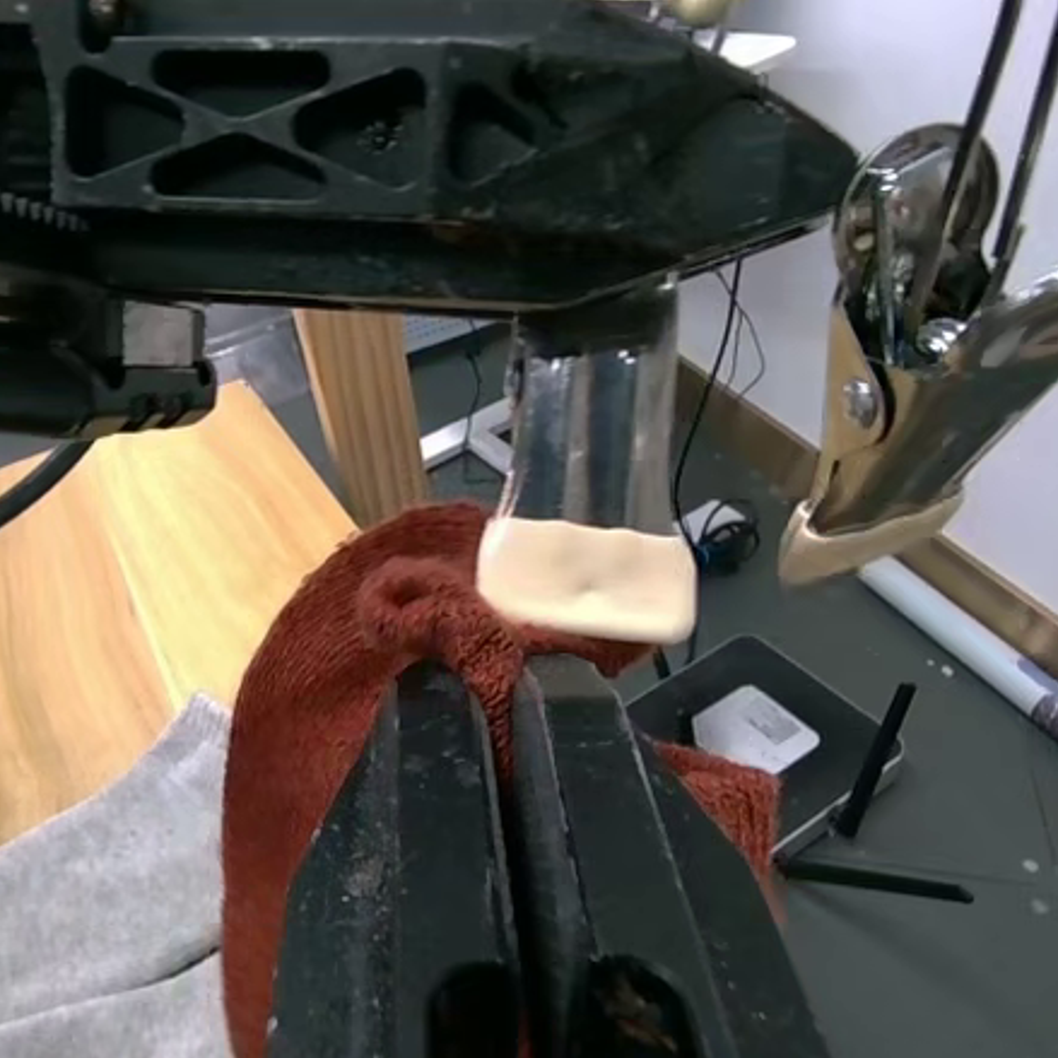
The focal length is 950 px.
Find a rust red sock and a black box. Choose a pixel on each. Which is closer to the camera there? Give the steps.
Rust red sock: at (355, 695), depth ≈ 10.5 cm
Black box: at (765, 721), depth ≈ 102.7 cm
Depths: 10.5 < 102.7
Closer: rust red sock
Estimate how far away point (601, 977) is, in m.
0.058
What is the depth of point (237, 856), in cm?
12.1
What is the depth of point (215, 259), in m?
0.084
